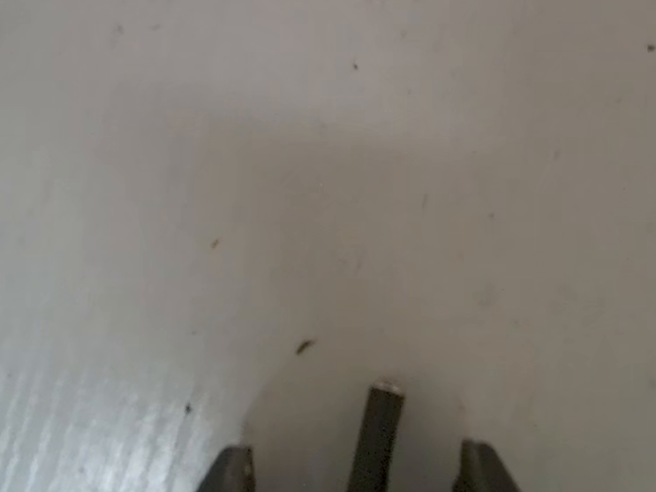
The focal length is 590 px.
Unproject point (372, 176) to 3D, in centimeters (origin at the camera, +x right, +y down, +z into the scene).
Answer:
(0.8, -1.1, 9.8)

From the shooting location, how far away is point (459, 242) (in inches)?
3.88

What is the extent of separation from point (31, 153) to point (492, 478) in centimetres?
8.6

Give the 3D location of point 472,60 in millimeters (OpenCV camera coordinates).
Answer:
(24, -29, 94)

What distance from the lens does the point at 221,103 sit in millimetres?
96

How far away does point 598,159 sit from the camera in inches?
3.74

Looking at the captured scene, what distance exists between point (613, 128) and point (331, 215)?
0.048m

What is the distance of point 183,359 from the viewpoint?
104mm

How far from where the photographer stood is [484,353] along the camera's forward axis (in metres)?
0.101

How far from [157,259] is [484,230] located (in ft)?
0.178

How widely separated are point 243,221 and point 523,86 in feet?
0.167

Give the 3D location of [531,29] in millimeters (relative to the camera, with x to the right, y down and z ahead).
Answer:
(34, -34, 93)

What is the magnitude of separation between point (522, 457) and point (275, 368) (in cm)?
4.3

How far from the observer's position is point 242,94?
3.78 inches

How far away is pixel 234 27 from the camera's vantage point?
0.309ft

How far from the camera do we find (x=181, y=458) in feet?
0.349

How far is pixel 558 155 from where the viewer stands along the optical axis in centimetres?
9.5
